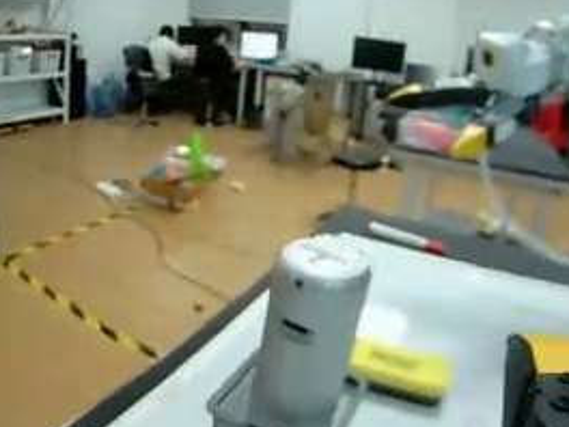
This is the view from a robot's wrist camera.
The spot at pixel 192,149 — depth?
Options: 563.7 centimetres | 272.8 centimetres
272.8 centimetres
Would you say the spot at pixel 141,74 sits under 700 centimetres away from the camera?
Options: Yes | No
Yes
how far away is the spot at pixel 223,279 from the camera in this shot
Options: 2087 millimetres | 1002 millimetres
2087 millimetres
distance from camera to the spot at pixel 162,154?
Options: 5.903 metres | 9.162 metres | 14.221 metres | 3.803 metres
3.803 metres
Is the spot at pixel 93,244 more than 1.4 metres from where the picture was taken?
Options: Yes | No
Yes
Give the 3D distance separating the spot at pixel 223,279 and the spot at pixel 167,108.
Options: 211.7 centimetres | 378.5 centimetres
378.5 centimetres
